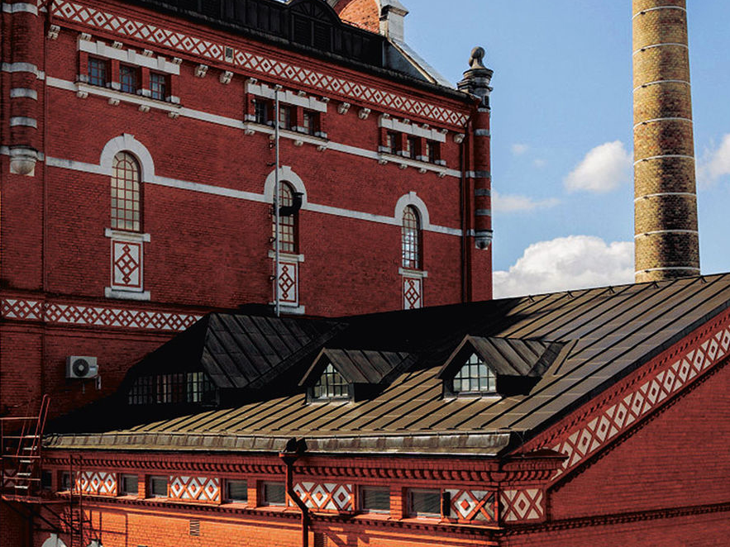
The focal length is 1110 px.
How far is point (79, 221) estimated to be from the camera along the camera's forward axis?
28284mm

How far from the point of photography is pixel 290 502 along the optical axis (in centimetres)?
2051

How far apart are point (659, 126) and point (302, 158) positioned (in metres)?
15.5

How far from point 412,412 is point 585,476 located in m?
3.38

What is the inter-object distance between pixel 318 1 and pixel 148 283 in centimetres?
1302

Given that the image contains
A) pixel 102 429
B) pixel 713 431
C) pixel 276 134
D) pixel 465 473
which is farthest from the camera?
pixel 276 134

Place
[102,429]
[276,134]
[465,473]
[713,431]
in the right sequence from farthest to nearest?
[276,134], [102,429], [713,431], [465,473]

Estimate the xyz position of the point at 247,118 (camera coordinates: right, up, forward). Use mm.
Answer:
(-3439, 4544, 32293)

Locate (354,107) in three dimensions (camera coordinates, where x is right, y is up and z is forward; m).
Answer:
(-0.37, 5.30, 35.57)

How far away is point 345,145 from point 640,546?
18472mm

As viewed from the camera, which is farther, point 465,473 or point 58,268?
point 58,268

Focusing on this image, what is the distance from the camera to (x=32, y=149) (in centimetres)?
2707

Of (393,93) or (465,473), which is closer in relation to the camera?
(465,473)

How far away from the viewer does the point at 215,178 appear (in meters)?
31.5

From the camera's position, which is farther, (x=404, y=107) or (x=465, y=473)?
(x=404, y=107)

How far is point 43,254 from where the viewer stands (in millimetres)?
27406

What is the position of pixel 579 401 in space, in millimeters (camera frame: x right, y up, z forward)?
(3341, -2000, 18121)

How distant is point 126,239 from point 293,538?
456 inches

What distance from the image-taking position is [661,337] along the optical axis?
2064 centimetres

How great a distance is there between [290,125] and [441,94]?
278 inches

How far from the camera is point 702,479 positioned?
21278 mm

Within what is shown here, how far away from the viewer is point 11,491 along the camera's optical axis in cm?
2656

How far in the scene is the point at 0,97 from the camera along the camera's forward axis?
2706cm
